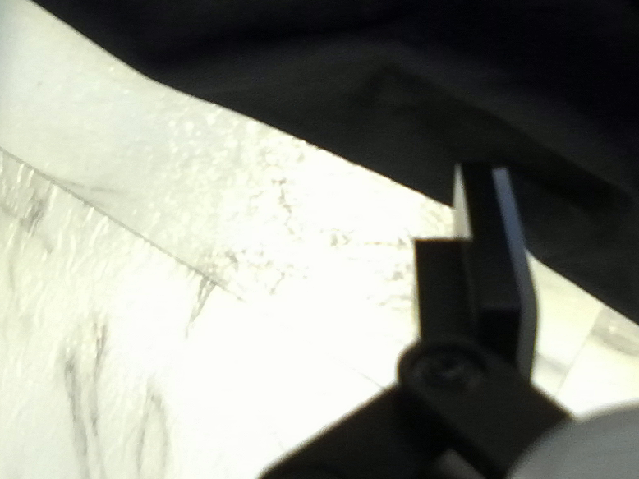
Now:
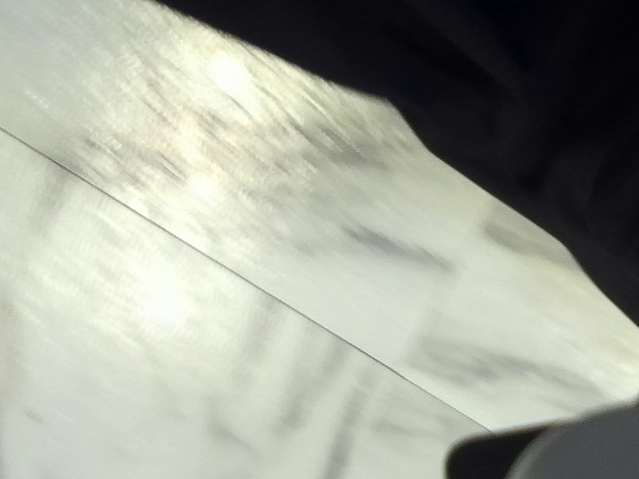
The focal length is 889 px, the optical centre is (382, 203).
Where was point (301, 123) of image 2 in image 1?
[419, 237]
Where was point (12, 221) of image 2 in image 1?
[165, 326]
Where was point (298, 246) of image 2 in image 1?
hidden
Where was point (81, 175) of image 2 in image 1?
[223, 285]
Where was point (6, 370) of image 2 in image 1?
[159, 459]
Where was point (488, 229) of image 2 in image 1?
[600, 334]
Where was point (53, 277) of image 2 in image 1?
[200, 376]
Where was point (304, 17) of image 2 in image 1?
[416, 148]
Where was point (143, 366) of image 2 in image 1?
hidden
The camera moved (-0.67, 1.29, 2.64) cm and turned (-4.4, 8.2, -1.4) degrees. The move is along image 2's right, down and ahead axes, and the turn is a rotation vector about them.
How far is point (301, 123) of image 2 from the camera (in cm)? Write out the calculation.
Same point in image 1: (419, 237)
Lens distortion: small
Without the rotation = (419, 237) rotated by (4.4, -8.2, 1.4) degrees = (291, 168)
Disparity in y = 168 - 123 = 45 px
Pixels from centre = 168 - 203 = -35 px
Depth = (focal length * move down - pixels from centre * move ahead) / disparity = (889 * 1.29 - (-35) * 2.64) / 45 = (1146.81 - (-92.4)) / 45 = 1239.21 / 45 = 27.5 cm
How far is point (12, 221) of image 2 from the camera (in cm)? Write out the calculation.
Same point in image 1: (165, 326)
Lens distortion: small
Without the rotation = (165, 326) rotated by (4.4, -8.2, 1.4) degrees = (24, 254)
Disparity in y = 254 - 221 = 33 px
Pixels from centre = 254 - 203 = 51 px
Depth = (focal length * move down - pixels from centre * move ahead) / disparity = (889 * 1.29 - 51 * 2.64) / 33 = (1146.81 - 134.64) / 33 = 1012.17 / 33 = 30.7 cm
